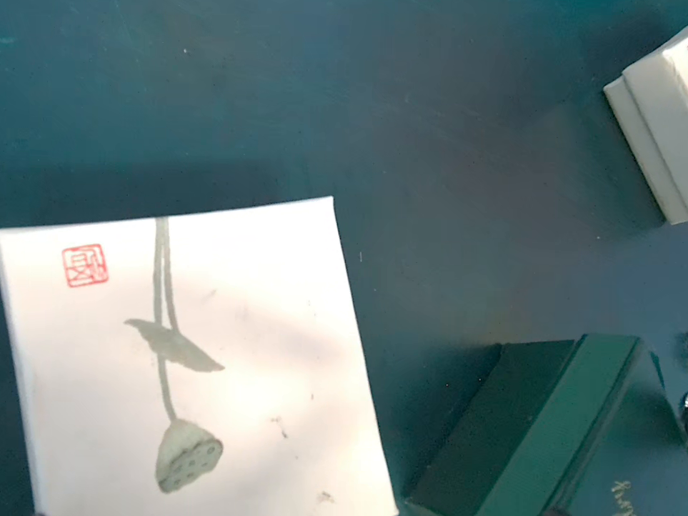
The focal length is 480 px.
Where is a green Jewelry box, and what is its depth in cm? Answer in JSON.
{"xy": [568, 435], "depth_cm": 14.8}
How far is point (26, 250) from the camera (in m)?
0.104
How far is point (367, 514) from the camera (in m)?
0.128
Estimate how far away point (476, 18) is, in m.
0.231
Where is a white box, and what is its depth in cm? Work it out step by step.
Location: (206, 456)
Edges: (25, 440), (369, 393)
Span in pixels = sqrt((369 - 25)^2 + (440 - 393)^2) = 347 px
True span: about 8.3 cm
Depth = focal length * true span / span in pixels = 480 * 8.3 / 347 = 11.5 cm
